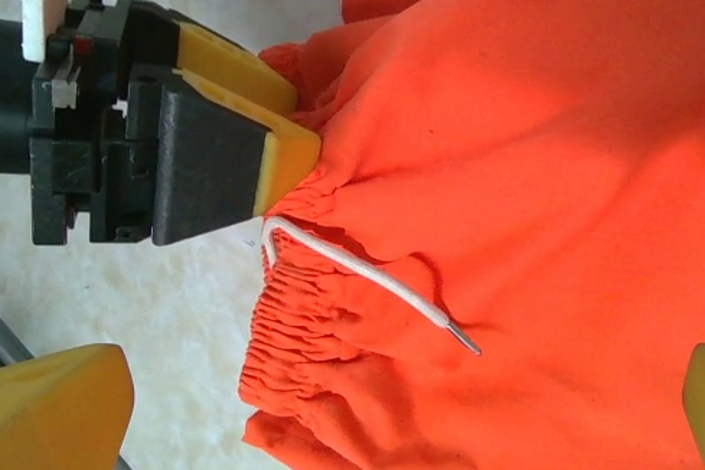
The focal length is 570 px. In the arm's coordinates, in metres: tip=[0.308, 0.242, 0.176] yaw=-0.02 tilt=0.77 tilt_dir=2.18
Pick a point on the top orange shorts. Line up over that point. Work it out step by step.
Top orange shorts: pixel (586, 91)
Going straight down, the gripper lands at: (589, 300)
Error right in the image ≈ 0.008 m
Error up in the image ≈ 0.073 m
Image right, in the arm's axes = (cos(yaw), sin(yaw)) = (cos(-0.02), sin(-0.02)) = (1.000, -0.020)
Image up, in the arm's axes = (-sin(yaw), cos(yaw)) = (0.020, 1.000)
Move = error right × image right + error up × image up = 0.008 × (1.000, -0.020) + 0.073 × (0.020, 1.000) = (0.009, 0.073) m
Goal = tip + move = (0.308, 0.242) + (0.009, 0.073) = (0.317, 0.315) m
Length of the move = √(0.009² + 0.073²) = 0.074 m
Already lined up (within 0.02 m)? 0.074 ≥ 0.02, so no
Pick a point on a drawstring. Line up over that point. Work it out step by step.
Drawstring: pixel (336, 254)
Going straight down, the gripper lands at: (589, 300)
Error right in the image ≈ -0.098 m
Error up in the image ≈ 0.017 m
Image right, in the arm's axes = (cos(yaw), sin(yaw)) = (cos(-0.02), sin(-0.02)) = (1.000, -0.020)
Image up, in the arm's axes = (-sin(yaw), cos(yaw)) = (0.020, 1.000)
Move = error right × image right + error up × image up = -0.098 × (1.000, -0.020) + 0.017 × (0.020, 1.000) = (-0.098, 0.019) m
Goal = tip + move = (0.308, 0.242) + (-0.098, 0.019) = (0.210, 0.261) m
Length of the move = √((-0.098)² + 0.019²) = 0.100 m
Already lined up (within 0.02 m)? 0.100 ≥ 0.02, so no
